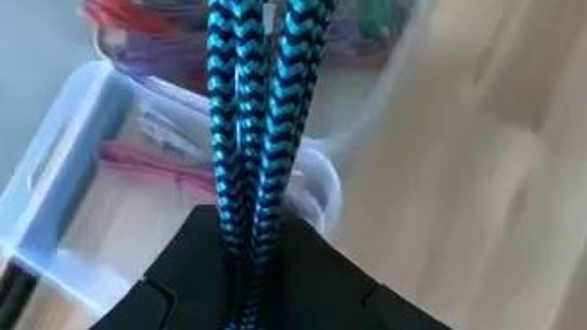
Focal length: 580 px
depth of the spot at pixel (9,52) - 159.6 cm
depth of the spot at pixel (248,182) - 8.8 cm
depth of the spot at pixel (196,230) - 9.3 cm
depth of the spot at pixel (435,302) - 38.1 cm
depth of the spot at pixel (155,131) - 43.5 cm
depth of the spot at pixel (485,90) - 41.5 cm
